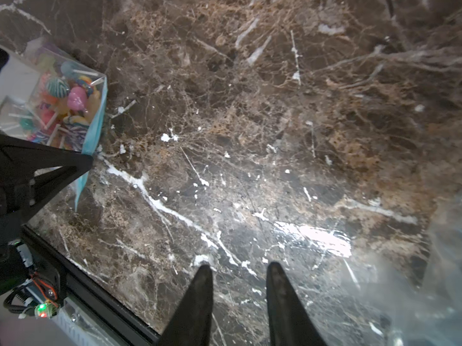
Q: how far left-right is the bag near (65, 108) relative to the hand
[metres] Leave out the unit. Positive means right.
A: -0.192
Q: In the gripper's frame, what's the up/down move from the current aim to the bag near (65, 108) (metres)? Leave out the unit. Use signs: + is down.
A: -0.023
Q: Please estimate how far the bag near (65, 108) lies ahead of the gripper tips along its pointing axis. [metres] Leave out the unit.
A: 0.167
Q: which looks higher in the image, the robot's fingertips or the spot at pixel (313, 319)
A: the robot's fingertips
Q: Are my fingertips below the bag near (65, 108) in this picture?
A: yes
